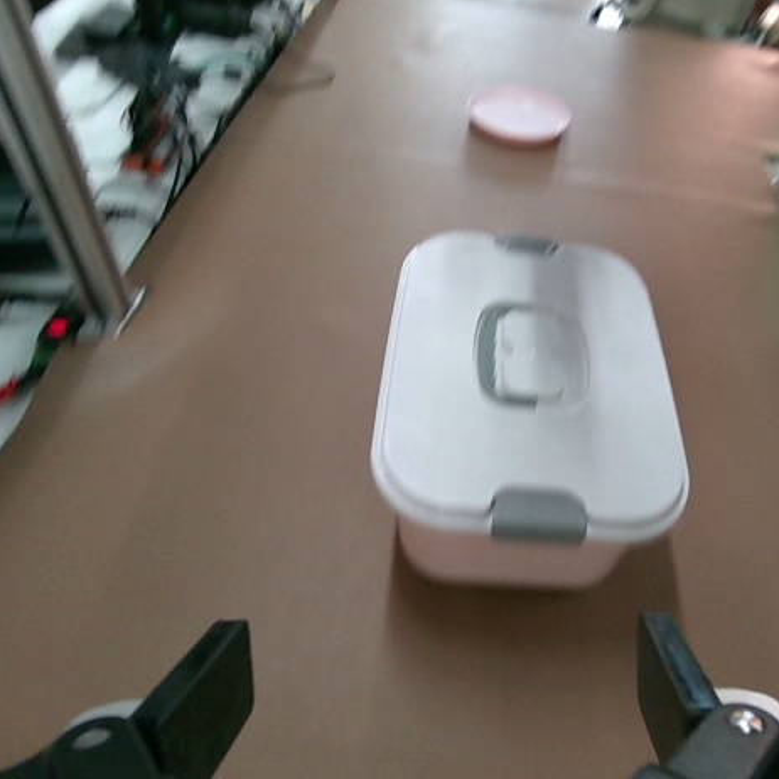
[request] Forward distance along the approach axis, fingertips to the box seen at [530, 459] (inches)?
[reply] 12.4 in.
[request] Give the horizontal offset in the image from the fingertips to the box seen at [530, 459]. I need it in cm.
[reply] Right by 4.0 cm.
